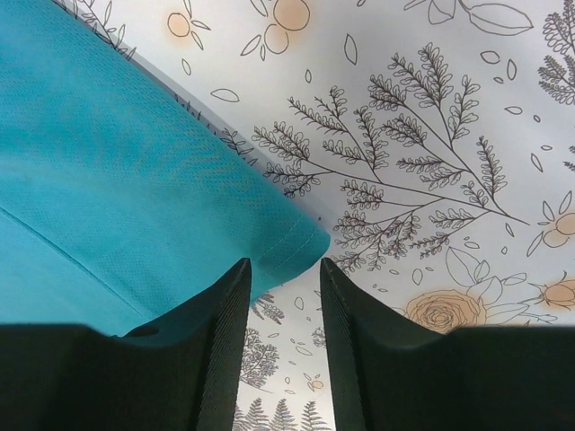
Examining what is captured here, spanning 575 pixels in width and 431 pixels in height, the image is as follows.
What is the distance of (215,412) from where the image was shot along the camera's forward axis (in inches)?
3.08

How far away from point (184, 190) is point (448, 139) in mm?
114

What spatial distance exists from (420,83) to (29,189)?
18.9 cm

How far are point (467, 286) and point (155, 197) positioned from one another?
155 millimetres

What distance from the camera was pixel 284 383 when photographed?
23.0 centimetres

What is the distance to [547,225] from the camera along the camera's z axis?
146mm

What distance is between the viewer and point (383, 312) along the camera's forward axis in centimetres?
8.8

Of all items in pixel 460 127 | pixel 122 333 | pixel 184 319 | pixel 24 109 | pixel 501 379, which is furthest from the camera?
pixel 122 333

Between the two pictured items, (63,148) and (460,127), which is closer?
(460,127)

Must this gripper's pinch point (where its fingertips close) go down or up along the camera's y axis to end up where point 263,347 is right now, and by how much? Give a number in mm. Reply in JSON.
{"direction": "down", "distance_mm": 59}

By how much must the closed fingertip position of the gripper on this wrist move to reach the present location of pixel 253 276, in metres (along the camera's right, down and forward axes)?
(-0.016, 0.009, 0.029)

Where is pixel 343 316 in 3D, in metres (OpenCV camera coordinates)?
(0.014, 0.024, 0.088)

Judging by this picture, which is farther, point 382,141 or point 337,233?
point 337,233

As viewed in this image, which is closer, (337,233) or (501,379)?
(501,379)

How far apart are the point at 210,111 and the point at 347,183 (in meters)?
0.064

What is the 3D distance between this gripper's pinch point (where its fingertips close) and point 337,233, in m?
0.032

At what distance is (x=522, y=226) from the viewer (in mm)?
148

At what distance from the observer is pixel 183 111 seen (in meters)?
0.143

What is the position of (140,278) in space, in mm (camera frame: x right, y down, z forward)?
(-82, 33, 197)

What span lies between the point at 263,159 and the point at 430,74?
7.2 cm

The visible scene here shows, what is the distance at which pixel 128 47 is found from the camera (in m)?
0.137

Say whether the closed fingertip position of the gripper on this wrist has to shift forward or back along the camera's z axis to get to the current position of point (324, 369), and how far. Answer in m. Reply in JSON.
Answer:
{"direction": "forward", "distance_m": 0.067}

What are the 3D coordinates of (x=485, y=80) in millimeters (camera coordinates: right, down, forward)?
(70, -49, 123)

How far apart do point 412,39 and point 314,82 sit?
0.037 meters

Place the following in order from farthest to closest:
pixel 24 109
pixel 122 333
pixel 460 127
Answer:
pixel 122 333 → pixel 24 109 → pixel 460 127

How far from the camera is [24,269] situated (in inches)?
8.22

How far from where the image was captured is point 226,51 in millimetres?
132
